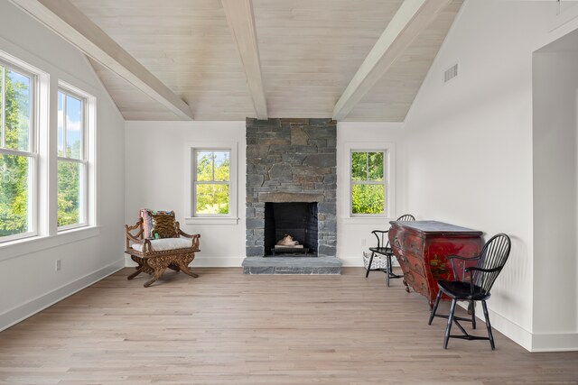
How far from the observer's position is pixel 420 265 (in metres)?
3.40

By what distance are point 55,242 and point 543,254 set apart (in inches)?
189

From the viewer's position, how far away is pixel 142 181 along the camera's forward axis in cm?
543

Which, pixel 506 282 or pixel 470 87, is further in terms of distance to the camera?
pixel 470 87

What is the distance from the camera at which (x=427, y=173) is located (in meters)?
4.58

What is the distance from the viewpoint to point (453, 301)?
2.76 meters

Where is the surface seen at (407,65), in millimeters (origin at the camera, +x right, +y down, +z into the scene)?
(1605, -1721, 4453)

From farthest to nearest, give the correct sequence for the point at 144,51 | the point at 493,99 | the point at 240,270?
the point at 240,270, the point at 144,51, the point at 493,99

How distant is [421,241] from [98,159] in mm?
4383

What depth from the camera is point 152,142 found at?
17.9 feet

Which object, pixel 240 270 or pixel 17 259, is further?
pixel 240 270

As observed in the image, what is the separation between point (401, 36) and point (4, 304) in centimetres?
415

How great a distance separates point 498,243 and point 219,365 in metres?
2.60

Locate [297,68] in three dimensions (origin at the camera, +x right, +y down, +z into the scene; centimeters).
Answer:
(12, -169, 450)

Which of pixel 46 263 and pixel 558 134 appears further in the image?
pixel 46 263

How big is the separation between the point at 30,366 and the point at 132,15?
11.6ft

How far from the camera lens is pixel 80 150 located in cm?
449

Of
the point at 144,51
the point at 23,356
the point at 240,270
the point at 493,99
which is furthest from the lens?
the point at 240,270

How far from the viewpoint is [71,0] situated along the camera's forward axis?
3674 millimetres

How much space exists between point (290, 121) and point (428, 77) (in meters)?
2.15

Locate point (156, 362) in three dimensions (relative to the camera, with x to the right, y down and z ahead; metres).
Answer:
(-1.00, 1.29, 2.50)

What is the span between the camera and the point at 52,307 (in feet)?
11.8

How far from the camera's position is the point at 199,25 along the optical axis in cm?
387
